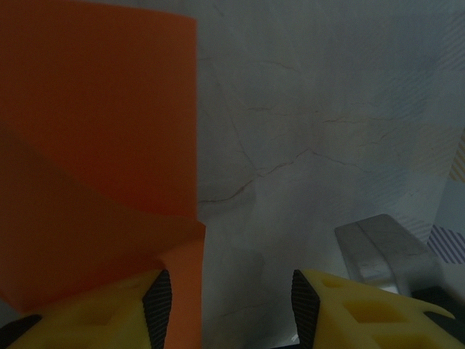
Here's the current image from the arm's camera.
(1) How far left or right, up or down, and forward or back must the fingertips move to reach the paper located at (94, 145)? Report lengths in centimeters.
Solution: 3.4 cm to the left, 4.8 cm up, 0.2 cm back
